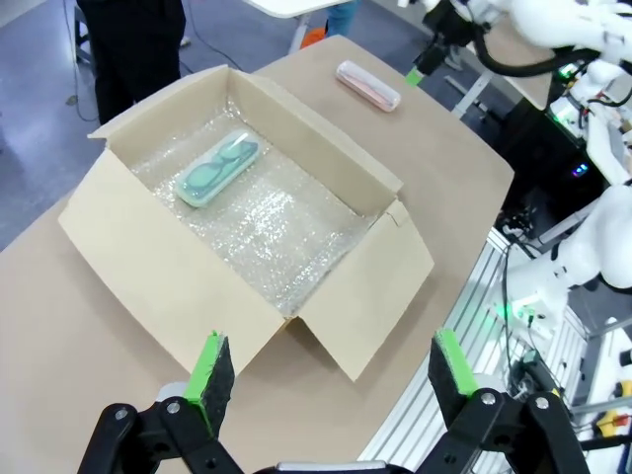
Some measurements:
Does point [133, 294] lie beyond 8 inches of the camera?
Yes.
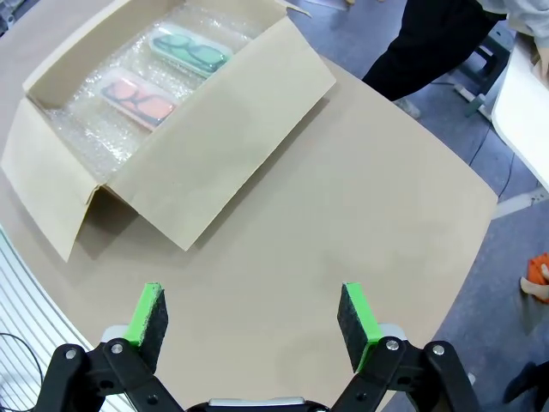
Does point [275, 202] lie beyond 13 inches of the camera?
Yes.
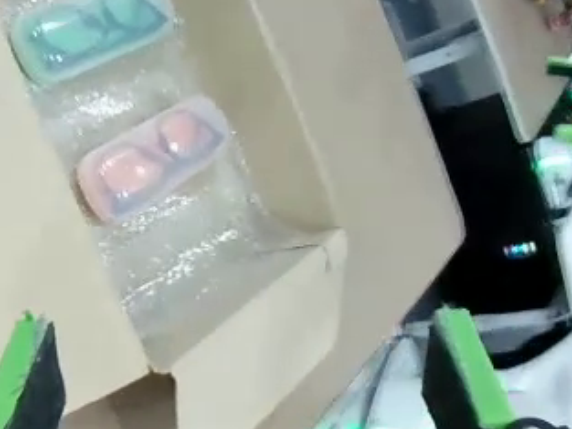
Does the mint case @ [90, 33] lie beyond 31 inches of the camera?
No.
